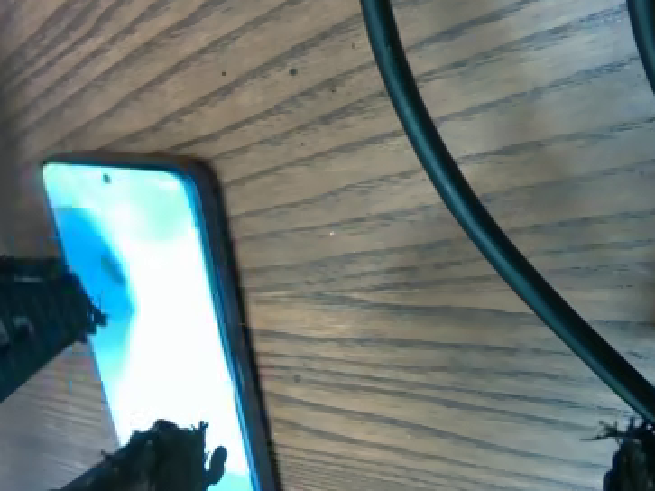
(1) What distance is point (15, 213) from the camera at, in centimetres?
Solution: Somewhere near 24.3 centimetres.
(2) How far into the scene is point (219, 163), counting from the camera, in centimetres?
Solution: Depth: 16.4 centimetres.
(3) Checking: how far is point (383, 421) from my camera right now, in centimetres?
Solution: Somewhere near 16.2 centimetres.
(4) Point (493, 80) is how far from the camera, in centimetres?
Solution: The camera is 11.0 centimetres from point (493, 80).
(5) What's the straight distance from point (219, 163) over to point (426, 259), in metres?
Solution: Approximately 0.065 metres.
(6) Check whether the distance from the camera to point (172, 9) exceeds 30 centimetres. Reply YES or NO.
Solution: NO
